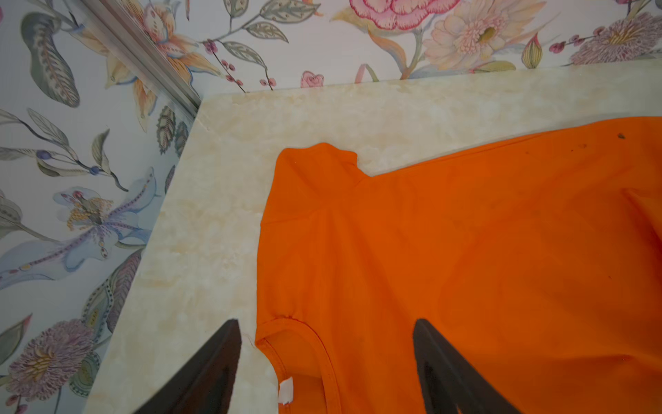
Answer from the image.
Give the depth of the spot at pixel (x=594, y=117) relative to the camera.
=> The camera is 32 cm from the spot at pixel (x=594, y=117).
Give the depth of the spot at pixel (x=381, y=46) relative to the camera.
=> The camera is 36 cm from the spot at pixel (x=381, y=46).
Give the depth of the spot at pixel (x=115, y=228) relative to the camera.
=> The camera is 39 cm from the spot at pixel (x=115, y=228).
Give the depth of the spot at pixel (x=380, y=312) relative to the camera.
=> The camera is 28 cm from the spot at pixel (x=380, y=312).
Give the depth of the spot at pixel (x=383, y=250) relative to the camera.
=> The camera is 31 cm from the spot at pixel (x=383, y=250).
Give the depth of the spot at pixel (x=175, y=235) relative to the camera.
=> The camera is 39 cm from the spot at pixel (x=175, y=235).
